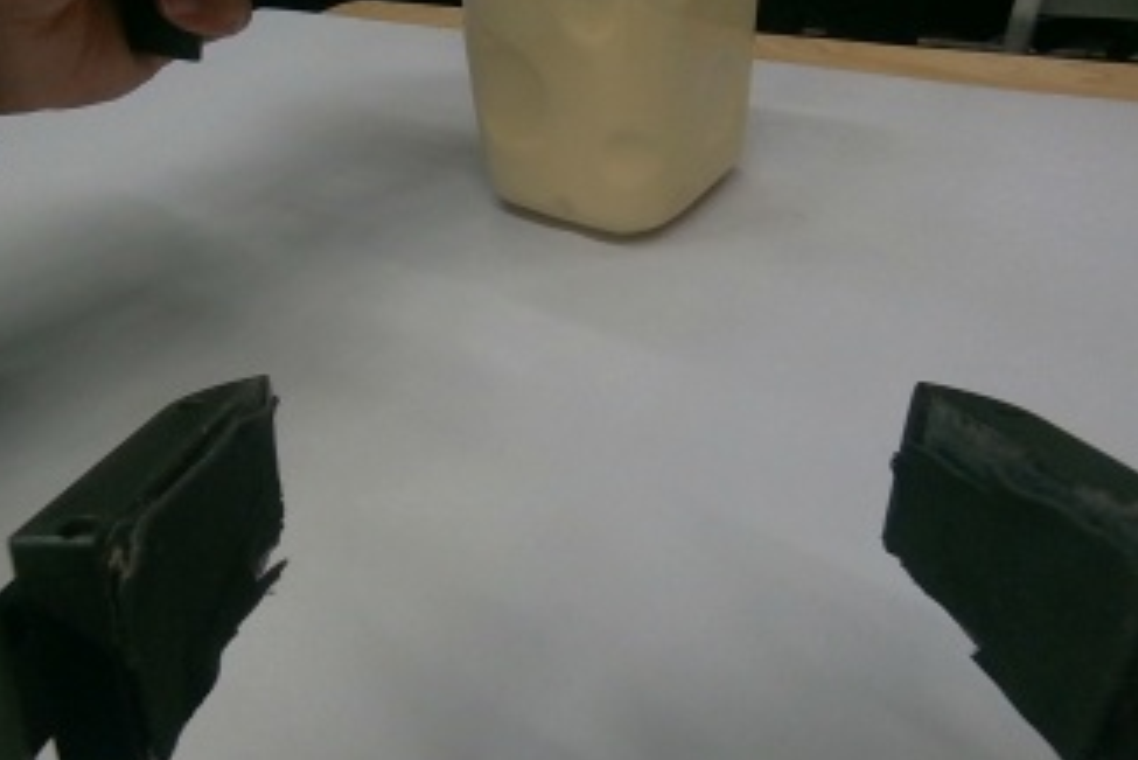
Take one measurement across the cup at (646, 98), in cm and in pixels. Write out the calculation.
True size ≈ 9.9 cm
Edges: (474, 98), (747, 98)
Size in pixels = 747 - 474 = 273 px
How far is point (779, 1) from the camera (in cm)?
162.3
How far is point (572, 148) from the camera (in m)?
0.259
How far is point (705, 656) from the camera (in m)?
0.158
